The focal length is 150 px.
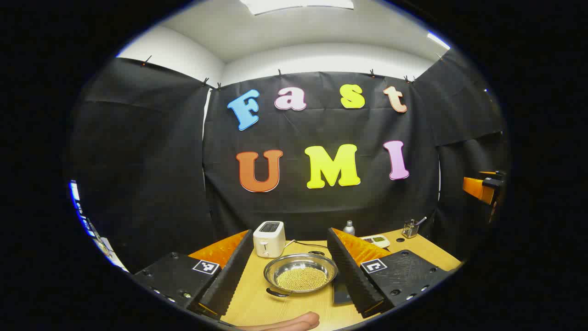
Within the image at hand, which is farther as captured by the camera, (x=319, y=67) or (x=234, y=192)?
(x=319, y=67)

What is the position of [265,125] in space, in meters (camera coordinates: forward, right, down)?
(0.955, -0.190, -0.331)

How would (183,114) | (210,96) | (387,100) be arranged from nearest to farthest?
1. (183,114)
2. (387,100)
3. (210,96)

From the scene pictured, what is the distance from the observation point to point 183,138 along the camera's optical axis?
776 mm

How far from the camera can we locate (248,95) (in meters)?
0.979

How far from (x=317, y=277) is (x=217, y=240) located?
78.1 cm

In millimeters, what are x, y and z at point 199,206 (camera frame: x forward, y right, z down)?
(805, -622, 289)

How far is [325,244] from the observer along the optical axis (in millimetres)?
697

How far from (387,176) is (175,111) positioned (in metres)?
1.529

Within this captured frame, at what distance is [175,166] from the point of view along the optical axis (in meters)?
0.699

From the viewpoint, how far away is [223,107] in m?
0.973

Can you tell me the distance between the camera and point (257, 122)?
960 mm

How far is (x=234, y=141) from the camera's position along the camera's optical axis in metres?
0.946

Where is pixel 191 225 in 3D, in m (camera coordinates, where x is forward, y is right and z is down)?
(0.705, -0.650, 0.418)

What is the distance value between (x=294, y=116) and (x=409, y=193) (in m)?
0.993

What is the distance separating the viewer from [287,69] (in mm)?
1077

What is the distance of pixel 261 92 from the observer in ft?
3.226

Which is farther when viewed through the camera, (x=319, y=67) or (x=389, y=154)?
(x=319, y=67)

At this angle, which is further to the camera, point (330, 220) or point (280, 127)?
point (280, 127)

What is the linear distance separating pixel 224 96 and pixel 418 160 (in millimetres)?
1579

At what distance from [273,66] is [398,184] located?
5.160 ft

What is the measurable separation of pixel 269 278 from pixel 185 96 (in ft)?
4.476

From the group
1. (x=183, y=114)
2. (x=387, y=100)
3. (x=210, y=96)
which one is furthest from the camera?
(x=210, y=96)
